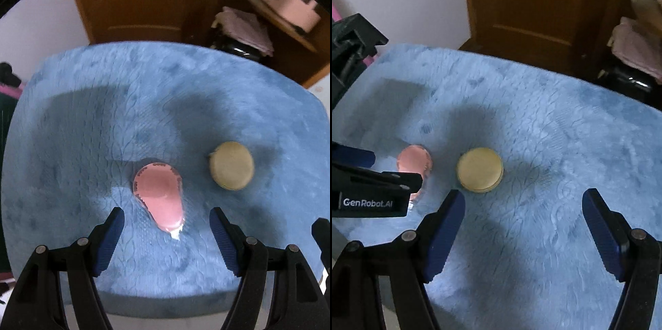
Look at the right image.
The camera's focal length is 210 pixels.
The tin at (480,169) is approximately 55 mm in width.
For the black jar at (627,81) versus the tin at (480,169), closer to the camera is the tin.
